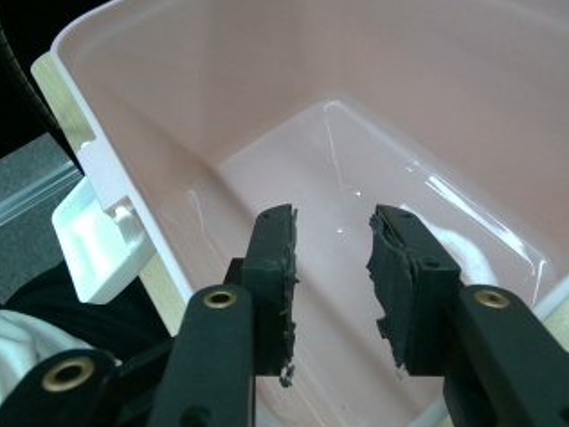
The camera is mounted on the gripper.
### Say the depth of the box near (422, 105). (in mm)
225 millimeters

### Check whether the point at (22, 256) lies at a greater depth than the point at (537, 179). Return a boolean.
true

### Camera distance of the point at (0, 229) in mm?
1223 millimeters

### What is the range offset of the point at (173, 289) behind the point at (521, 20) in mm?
98 millimeters

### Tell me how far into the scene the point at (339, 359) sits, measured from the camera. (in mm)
195 millimeters

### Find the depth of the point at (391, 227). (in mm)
87 millimeters

